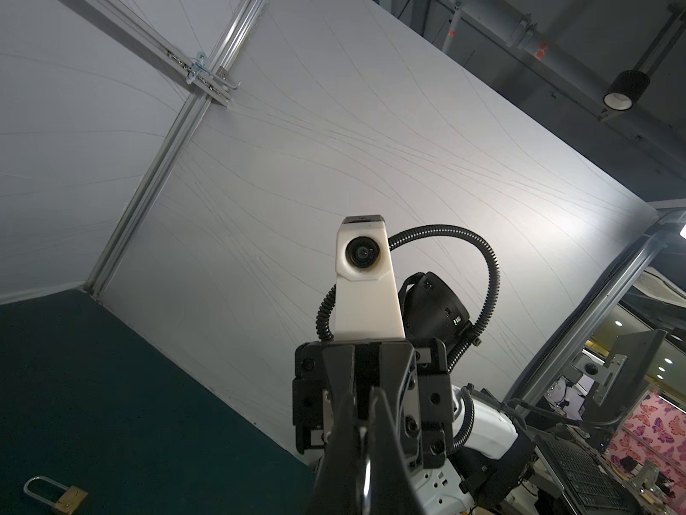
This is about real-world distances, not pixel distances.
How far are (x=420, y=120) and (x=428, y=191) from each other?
0.507 feet

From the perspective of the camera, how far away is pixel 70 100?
1.623 feet

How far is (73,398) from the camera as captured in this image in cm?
54.3

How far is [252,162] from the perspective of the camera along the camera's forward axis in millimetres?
721

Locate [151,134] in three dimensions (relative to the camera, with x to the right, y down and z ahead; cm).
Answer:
(-43.3, -26.2, 66.9)

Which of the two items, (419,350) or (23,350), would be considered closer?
(419,350)

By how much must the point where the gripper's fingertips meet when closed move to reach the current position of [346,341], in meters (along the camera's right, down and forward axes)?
(-0.001, 0.002, 0.091)

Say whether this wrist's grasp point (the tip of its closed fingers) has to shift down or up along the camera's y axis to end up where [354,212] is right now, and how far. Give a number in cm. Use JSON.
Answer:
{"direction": "up", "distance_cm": 15.1}

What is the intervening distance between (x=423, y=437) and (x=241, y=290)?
0.655 metres

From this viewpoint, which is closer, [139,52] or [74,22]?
[74,22]

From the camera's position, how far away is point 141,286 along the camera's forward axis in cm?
79.0

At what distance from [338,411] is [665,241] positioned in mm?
849

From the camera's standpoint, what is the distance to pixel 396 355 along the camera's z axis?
17.2 cm

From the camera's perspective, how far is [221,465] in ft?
1.962

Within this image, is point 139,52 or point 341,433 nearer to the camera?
point 341,433

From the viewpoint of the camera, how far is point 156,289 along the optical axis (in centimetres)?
78.5

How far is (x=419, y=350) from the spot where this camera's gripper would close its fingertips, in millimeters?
115

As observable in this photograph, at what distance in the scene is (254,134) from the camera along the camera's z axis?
71.4cm

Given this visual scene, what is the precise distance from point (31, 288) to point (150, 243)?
227 millimetres

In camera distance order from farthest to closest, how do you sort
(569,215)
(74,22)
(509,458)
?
1. (569,215)
2. (74,22)
3. (509,458)

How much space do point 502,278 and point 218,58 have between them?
0.817 metres

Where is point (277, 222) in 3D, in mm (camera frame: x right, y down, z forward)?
(-162, -83, 725)

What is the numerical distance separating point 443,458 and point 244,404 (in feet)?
2.381

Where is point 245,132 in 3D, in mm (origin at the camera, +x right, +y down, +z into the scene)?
(-239, -290, 716)

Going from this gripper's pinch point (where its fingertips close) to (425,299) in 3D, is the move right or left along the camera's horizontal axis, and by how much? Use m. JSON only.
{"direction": "right", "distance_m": 0.071}

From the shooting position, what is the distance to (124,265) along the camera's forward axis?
2.593ft

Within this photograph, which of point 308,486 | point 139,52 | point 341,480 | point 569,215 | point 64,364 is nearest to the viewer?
point 341,480
